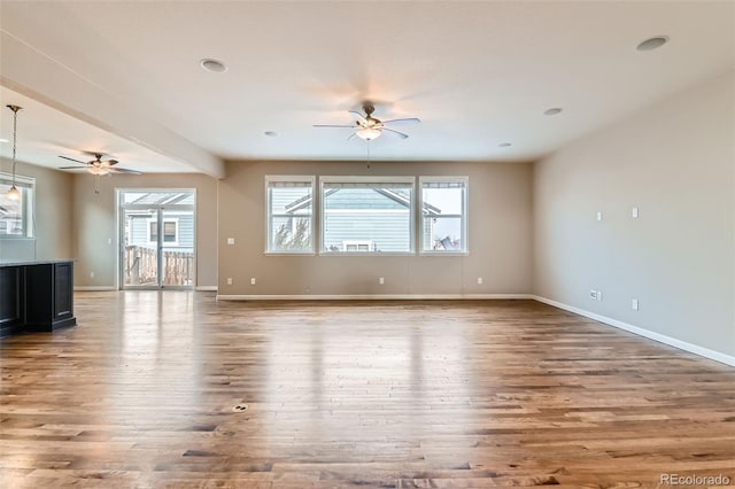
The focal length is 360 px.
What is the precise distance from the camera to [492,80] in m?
3.54

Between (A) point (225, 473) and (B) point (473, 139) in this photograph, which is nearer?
(A) point (225, 473)

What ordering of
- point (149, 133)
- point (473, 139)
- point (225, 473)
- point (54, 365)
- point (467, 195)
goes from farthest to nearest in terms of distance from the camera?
point (467, 195)
point (473, 139)
point (149, 133)
point (54, 365)
point (225, 473)

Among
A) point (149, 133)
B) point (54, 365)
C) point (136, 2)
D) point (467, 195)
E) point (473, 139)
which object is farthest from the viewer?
point (467, 195)

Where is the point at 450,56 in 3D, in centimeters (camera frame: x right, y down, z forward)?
(72, -161, 307)

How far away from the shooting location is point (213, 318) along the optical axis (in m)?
5.34

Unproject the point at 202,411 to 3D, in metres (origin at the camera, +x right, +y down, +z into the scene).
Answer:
(-1.10, 1.11, 2.37)

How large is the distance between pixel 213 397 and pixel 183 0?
8.95 ft

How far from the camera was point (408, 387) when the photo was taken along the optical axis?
276 cm

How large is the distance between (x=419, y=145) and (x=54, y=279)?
217 inches

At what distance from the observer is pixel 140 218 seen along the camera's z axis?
869 centimetres

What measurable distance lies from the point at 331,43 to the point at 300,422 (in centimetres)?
280

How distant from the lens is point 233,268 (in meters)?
7.15

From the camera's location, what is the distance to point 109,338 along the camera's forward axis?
4215mm

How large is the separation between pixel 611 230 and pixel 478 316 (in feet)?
7.17

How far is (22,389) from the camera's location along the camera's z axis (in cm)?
271

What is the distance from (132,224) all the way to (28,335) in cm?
494

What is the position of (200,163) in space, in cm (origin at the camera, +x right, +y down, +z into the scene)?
(-284, -137, 606)

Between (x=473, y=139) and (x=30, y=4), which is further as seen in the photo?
(x=473, y=139)

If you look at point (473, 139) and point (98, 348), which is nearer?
point (98, 348)

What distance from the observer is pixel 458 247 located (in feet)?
23.9

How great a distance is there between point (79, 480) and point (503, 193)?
7251 mm

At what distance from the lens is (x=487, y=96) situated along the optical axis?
3.94m
